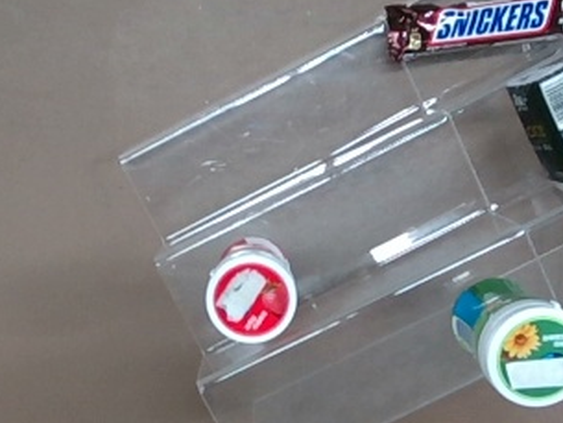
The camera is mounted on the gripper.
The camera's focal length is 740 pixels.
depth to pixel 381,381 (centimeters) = 55.0
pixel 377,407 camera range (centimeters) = 52.8
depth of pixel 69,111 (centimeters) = 56.5
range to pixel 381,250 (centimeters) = 57.7
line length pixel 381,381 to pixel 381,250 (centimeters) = 10.2
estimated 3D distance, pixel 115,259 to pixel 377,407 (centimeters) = 23.3
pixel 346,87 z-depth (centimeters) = 56.0
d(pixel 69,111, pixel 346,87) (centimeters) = 21.3
